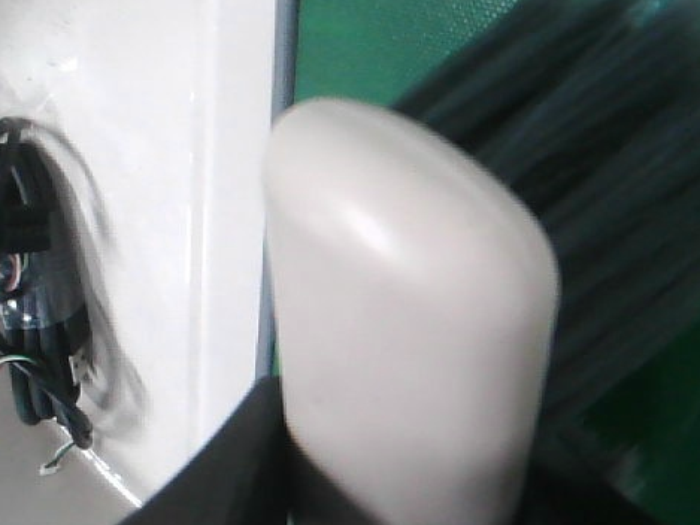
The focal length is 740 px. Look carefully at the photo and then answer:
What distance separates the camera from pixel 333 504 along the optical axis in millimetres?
100

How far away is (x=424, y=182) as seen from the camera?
7.5cm

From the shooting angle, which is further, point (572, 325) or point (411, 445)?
point (572, 325)

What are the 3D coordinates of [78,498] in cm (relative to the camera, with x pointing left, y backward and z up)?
(10.5, -29.4, -9.2)

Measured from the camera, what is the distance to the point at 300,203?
0.271 ft

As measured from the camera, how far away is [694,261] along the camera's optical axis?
0.133 metres

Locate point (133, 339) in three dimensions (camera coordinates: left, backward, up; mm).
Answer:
(76, -265, -27)

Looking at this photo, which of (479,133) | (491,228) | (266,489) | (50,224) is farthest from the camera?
(50,224)

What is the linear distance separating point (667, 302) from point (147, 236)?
0.535ft

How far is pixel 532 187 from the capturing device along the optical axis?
0.370 feet

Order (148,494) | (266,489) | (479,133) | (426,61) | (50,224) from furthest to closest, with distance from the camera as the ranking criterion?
(148,494) > (50,224) > (426,61) > (479,133) > (266,489)

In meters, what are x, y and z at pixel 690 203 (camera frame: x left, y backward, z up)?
(-0.059, -0.126, 0.010)

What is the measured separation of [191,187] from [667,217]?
0.140 meters

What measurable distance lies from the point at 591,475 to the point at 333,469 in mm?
32

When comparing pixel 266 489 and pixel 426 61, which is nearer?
pixel 266 489

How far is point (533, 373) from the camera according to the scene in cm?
8.2

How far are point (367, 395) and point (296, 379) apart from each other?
0.045 feet

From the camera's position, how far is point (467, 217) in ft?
0.238

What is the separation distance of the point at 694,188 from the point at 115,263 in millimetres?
192

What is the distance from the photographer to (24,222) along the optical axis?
0.249 meters

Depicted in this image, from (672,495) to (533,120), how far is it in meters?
0.087

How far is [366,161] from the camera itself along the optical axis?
0.255 ft
